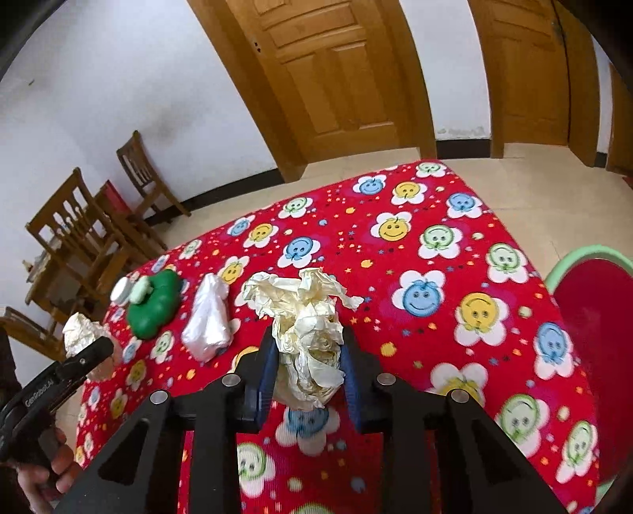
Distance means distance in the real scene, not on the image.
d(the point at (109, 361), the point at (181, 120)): 1.69m.
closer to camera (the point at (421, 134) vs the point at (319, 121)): The point at (421, 134).
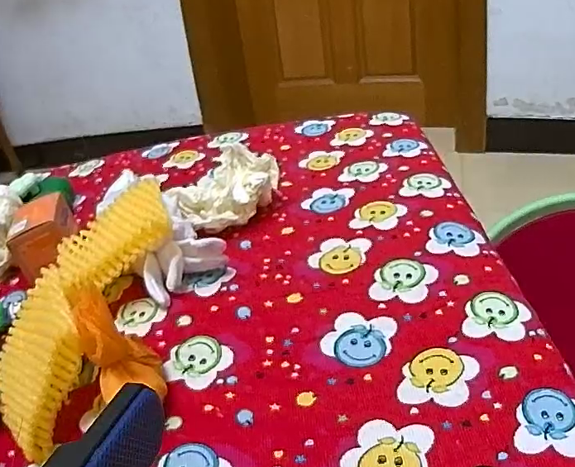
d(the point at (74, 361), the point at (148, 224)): 0.10m.
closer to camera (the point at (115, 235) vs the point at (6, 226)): The point at (115, 235).
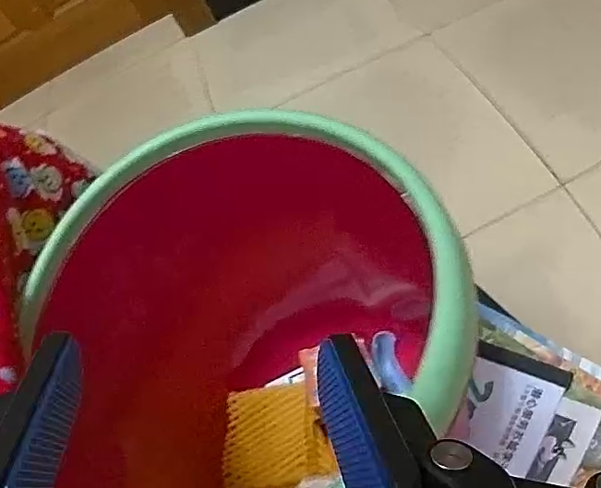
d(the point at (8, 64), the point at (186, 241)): 1.58m.
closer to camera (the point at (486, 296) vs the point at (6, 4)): The point at (486, 296).
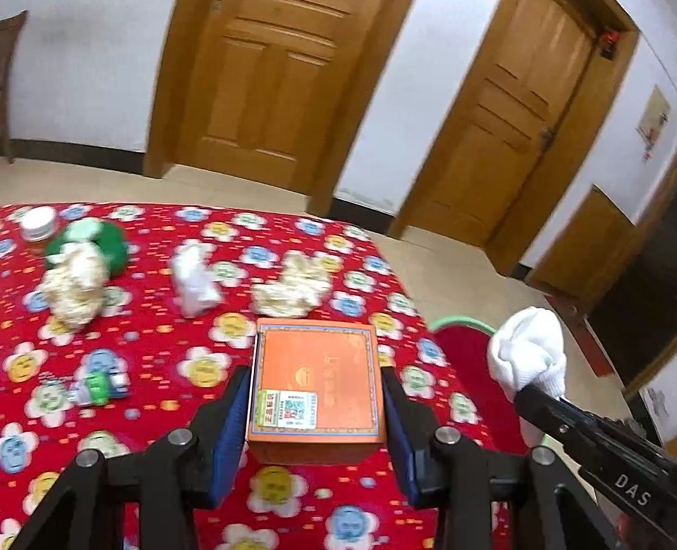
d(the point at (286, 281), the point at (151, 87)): 1.46m.
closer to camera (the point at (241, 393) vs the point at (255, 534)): The point at (241, 393).
